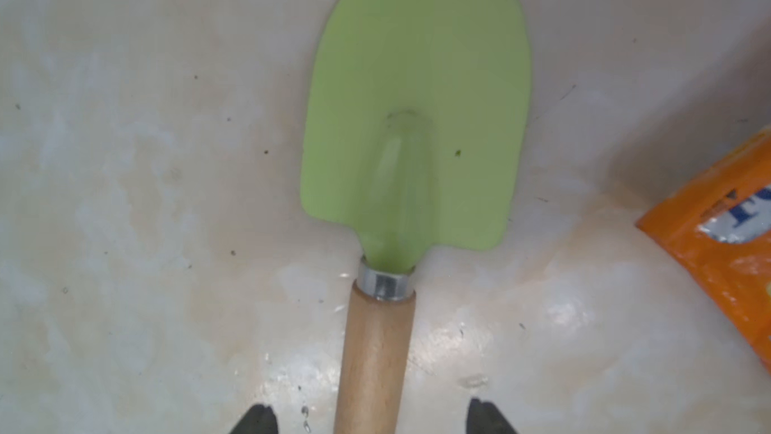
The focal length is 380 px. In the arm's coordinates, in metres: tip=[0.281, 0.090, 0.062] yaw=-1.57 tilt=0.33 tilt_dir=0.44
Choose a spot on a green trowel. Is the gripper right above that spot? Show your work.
Green trowel: pixel (400, 162)
Going straight down, the gripper lands at: (388, 338)
Gap right in the image ≈ 0.002 m
Gap up in the image ≈ 0.054 m
Image right, in the arm's axes = (cos(yaw), sin(yaw)) = (cos(-1.57), sin(-1.57)) = (0.001, -1.000)
Image up, in the arm's axes = (-sin(yaw), cos(yaw)) = (1.000, 0.001)
Move = gap right * image right + gap up * image up = 0.002 * (0.001, -1.000) + 0.054 * (1.000, 0.001) = (0.054, -0.002) m
Target = tip + move = (0.281, 0.090) + (0.054, -0.002) = (0.335, 0.088) m
Distance to move = sqrt(0.054^2 + (-0.002)^2) = 0.054 m
Lined up (within 0.02 m)? 0.054 >= 0.02, so no
